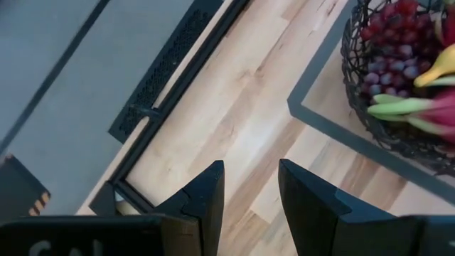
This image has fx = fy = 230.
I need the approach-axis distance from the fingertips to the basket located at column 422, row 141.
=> About 9.2 inches.
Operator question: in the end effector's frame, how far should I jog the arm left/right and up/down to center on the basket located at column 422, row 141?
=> Right: 11.4 inches and down: 3.3 inches.
